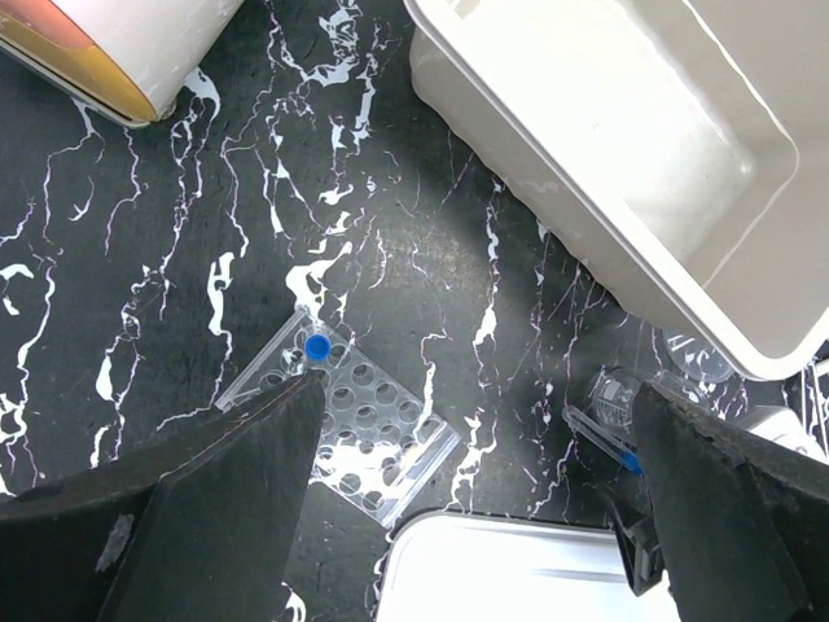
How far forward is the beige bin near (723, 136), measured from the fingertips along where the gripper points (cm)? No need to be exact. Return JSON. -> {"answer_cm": 31}
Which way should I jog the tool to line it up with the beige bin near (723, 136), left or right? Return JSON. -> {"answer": "right"}
